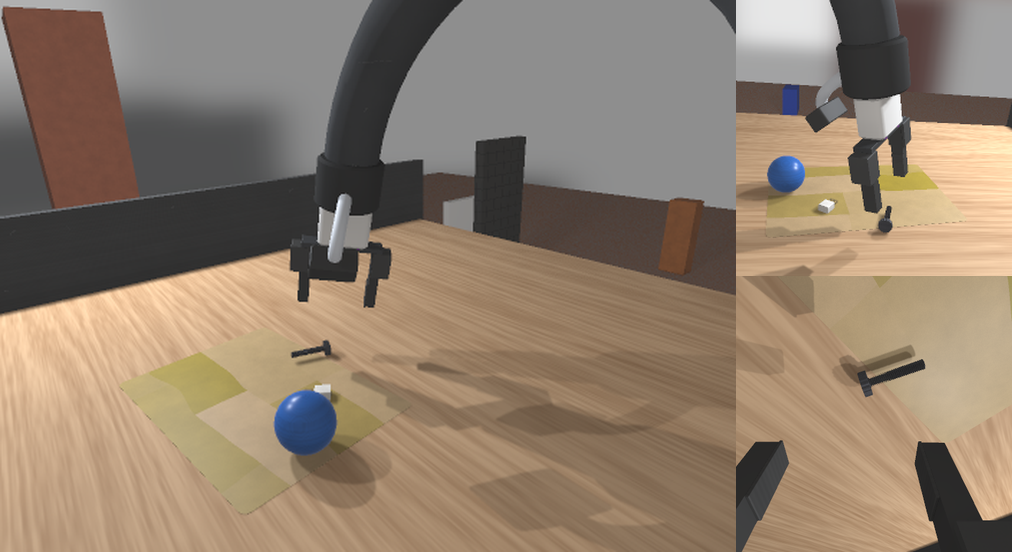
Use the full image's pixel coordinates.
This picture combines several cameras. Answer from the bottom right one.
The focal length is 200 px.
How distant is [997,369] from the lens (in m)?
0.172

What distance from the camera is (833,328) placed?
0.423 ft

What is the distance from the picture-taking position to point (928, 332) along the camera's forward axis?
14.1 cm

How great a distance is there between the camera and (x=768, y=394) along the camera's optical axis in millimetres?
151

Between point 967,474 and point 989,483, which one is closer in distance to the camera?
point 967,474

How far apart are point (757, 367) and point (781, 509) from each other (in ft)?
0.669

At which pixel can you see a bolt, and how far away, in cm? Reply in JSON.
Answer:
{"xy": [888, 376], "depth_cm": 14.5}

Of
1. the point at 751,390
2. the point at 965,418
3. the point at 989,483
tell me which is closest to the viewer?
the point at 751,390

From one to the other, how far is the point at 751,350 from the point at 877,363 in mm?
86

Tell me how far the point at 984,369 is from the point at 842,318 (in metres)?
0.125

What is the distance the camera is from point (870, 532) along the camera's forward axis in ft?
1.172

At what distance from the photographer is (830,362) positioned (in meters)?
0.144

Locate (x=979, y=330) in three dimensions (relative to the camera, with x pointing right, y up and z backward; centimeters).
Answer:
(7.8, 6.2, -14.7)

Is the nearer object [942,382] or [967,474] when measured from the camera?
[942,382]

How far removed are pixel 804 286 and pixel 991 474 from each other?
0.324 meters

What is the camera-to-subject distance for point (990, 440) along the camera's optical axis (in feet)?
0.786

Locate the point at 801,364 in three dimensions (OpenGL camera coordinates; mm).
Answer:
(-52, 36, -141)

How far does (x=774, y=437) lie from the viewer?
18.0cm
